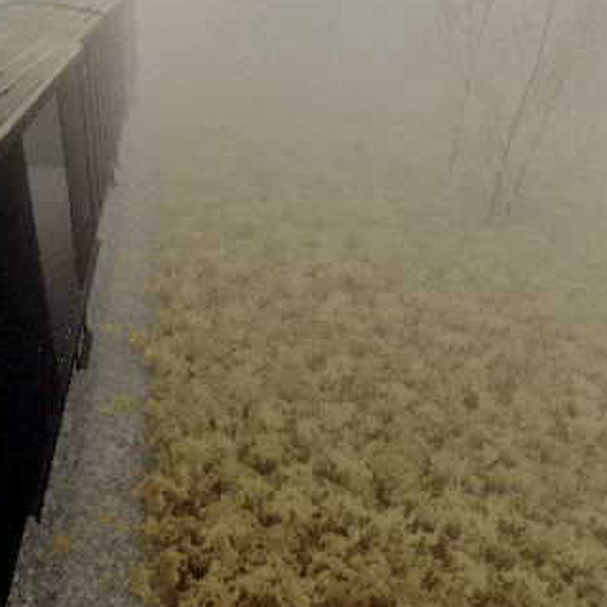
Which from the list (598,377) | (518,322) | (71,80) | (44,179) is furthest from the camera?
(44,179)

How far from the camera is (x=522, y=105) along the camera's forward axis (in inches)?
723

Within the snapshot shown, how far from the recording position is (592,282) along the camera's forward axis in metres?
16.3

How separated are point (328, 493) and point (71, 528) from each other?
383 cm

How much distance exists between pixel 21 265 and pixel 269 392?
17.9ft

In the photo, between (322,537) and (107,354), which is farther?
(107,354)

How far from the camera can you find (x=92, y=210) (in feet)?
39.9

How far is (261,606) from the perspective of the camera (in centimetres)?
722

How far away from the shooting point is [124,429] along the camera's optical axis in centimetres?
923

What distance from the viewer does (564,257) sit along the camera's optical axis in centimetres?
1702

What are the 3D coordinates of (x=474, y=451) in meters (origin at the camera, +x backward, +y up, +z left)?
(-10.28, -2.45, -2.69)

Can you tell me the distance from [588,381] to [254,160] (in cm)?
1523

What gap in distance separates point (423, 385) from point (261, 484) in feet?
14.6

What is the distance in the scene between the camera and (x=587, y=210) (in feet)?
67.2

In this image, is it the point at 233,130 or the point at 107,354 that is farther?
the point at 233,130

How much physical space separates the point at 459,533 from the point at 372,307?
6816 millimetres

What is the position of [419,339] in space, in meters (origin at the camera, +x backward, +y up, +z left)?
(-12.65, -0.79, -2.18)

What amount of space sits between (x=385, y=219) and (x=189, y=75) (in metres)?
27.1

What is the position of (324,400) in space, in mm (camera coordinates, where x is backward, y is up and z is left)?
(-10915, -1755, -321)

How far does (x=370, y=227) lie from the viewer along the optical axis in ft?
58.9

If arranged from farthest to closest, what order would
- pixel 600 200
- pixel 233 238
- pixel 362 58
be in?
pixel 362 58 → pixel 600 200 → pixel 233 238

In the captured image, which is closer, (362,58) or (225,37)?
(225,37)
